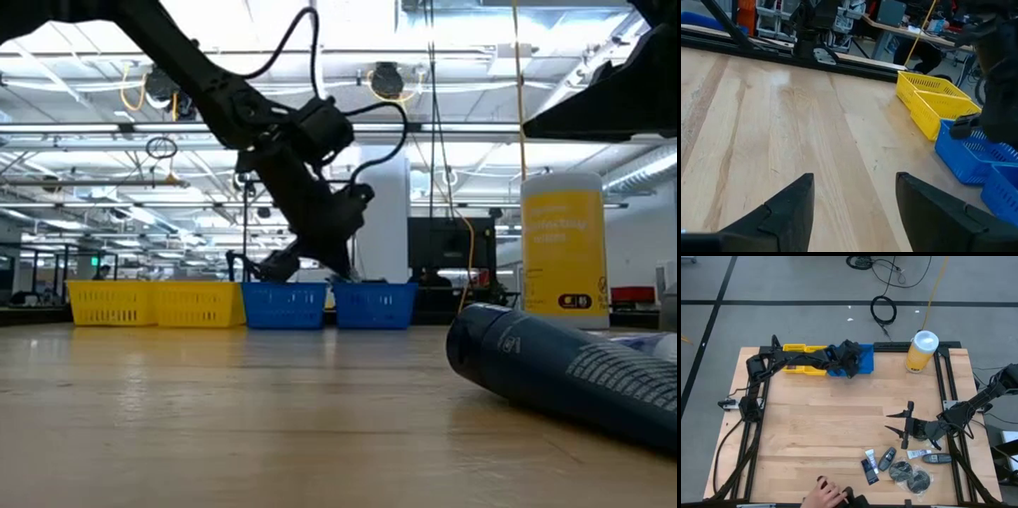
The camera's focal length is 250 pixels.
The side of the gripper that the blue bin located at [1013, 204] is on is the right.
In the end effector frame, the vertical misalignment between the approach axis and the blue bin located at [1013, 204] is 5.3 inches down.
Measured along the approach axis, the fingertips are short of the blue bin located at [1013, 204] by 6.8 inches.
